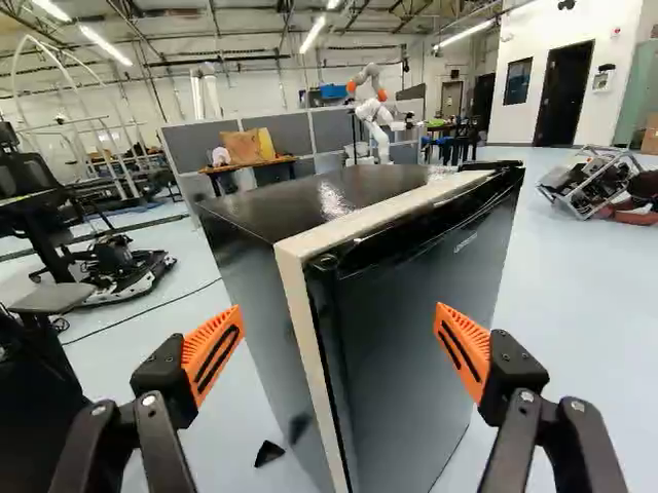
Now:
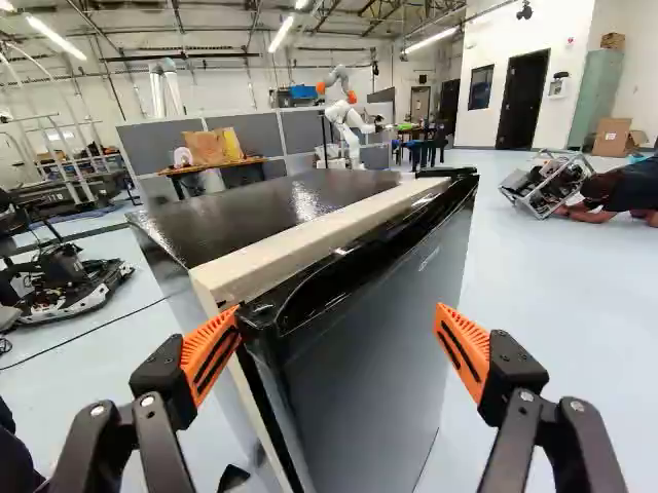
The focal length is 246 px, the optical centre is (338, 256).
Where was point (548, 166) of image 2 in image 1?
[592, 164]
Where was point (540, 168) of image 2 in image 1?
[583, 166]
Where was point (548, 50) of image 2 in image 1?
[592, 42]
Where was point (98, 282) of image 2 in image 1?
[145, 271]
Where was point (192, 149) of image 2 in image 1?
[230, 149]
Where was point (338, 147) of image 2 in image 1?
[367, 145]
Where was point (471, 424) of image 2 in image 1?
hidden
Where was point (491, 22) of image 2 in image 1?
[530, 13]
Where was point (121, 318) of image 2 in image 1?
[165, 304]
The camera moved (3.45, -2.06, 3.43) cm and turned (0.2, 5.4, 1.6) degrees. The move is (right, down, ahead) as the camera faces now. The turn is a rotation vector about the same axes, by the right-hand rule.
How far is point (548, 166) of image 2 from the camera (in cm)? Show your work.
In image 1: (592, 164)
Lens distortion: too large to triangulate
Estimated depth ≈ 215.2 cm
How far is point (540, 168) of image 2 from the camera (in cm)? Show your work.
In image 1: (583, 166)
Lens distortion: too large to triangulate
Estimated depth ≈ 219.7 cm
